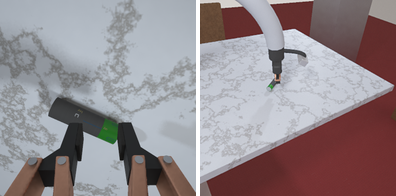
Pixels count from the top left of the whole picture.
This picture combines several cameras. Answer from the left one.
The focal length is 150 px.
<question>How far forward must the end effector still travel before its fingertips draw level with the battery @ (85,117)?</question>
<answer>Approx. 3.1 centimeters.</answer>
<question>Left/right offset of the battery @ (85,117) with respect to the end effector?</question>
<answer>About 1.4 centimeters left, I think.</answer>
